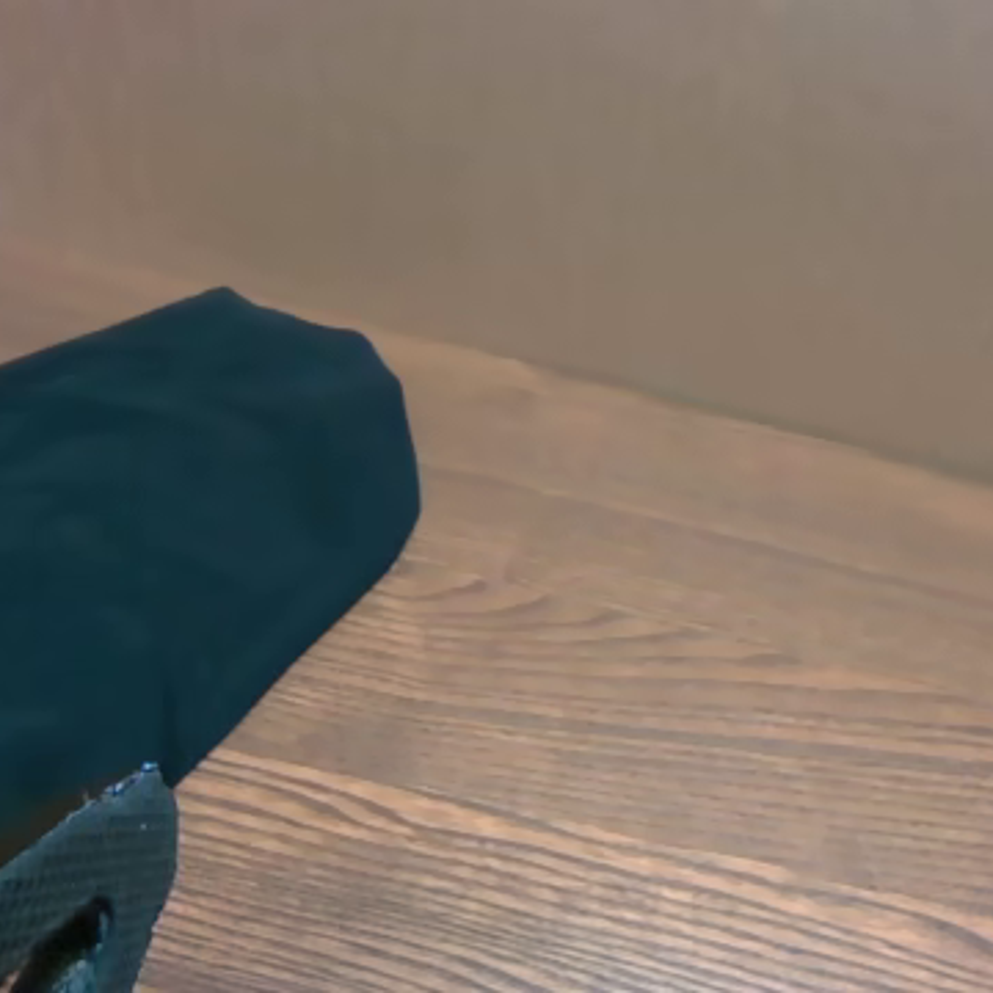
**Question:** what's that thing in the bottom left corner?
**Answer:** a grey textured gripper finger

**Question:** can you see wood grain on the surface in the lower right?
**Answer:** yes, there are clear wood grain lines there.

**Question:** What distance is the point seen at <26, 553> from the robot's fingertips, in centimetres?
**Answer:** 31 centimeters

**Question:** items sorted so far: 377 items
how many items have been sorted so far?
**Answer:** 377 items

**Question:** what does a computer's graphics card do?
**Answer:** it processes and renders the images that get shown on the screen.

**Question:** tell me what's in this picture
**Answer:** a dark teal object sits on a brown wood-grain surface next to a plain brownish wall, with part of a grey textured gripper finger in the bottom left corner.

